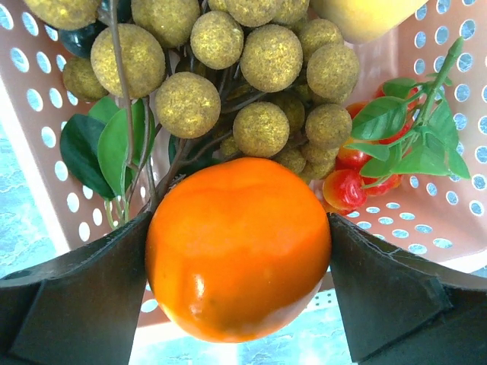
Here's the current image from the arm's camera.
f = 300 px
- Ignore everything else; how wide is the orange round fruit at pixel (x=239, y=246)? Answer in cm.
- 7.5 cm.
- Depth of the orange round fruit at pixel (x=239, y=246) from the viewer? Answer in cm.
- 10.3 cm.
